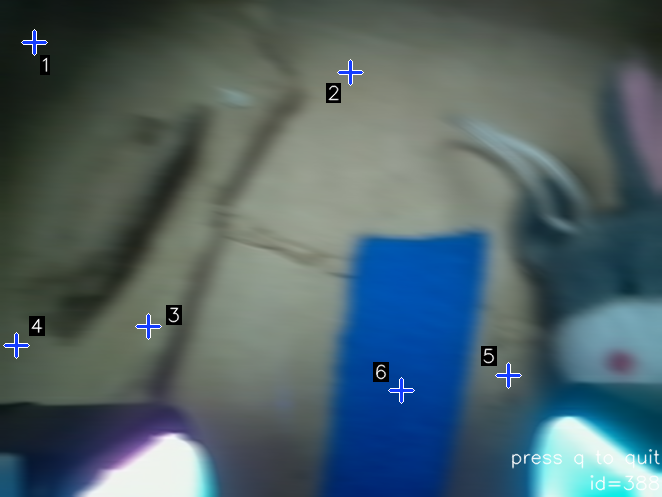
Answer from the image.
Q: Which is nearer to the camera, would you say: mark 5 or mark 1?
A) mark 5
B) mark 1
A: A) mark 5
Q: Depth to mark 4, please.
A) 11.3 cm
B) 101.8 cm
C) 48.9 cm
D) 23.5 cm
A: A) 11.3 cm
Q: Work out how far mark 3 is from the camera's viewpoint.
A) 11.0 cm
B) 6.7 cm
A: A) 11.0 cm
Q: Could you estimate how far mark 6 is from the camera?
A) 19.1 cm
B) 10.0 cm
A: B) 10.0 cm
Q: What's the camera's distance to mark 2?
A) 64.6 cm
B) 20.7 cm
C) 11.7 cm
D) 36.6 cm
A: C) 11.7 cm
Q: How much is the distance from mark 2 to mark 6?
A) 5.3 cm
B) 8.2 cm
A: B) 8.2 cm
